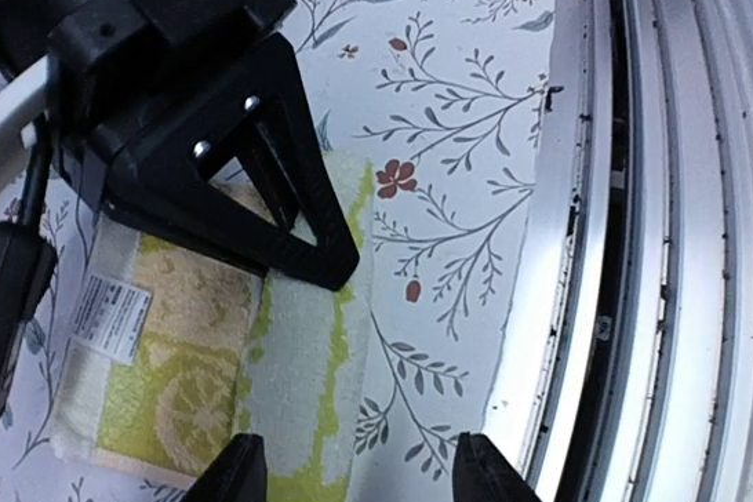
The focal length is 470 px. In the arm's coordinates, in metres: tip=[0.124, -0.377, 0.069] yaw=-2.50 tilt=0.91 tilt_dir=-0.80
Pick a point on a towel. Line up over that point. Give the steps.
Towel: at (229, 362)
Spot straight below the gripper: (391, 447)
Error right in the image ≈ -0.056 m
Error up in the image ≈ 0.030 m
Image right, in the arm's axes = (cos(yaw), sin(yaw)) = (cos(-2.50), sin(-2.50)) = (-0.801, -0.598)
Image up, in the arm's axes = (-sin(yaw), cos(yaw)) = (0.598, -0.801)
Move = error right × image right + error up × image up = -0.056 × (-0.801, -0.598) + 0.030 × (0.598, -0.801) = (0.063, 0.009) m
Target = tip + move = (0.124, -0.377) + (0.063, 0.009) = (0.187, -0.368) m
Length of the move = √(0.063² + 0.009²) = 0.064 m
Lined up to begin with (within 0.02 m)? 0.064 ≥ 0.02, so no
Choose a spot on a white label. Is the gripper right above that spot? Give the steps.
White label: at (112, 306)
Spot straight below the gripper: (391, 447)
Error right in the image ≈ -0.108 m
Error up in the image ≈ 0.049 m
Image right, in the arm's axes = (cos(yaw), sin(yaw)) = (cos(-2.50), sin(-2.50)) = (-0.801, -0.598)
Image up, in the arm's axes = (-sin(yaw), cos(yaw)) = (0.598, -0.801)
Move = error right × image right + error up × image up = -0.108 × (-0.801, -0.598) + 0.049 × (0.598, -0.801) = (0.116, 0.025) m
Target = tip + move = (0.124, -0.377) + (0.116, 0.025) = (0.240, -0.352) m
Length of the move = √(0.116² + 0.025²) = 0.119 m
Lined up (within 0.02 m)? 0.119 ≥ 0.02, so no
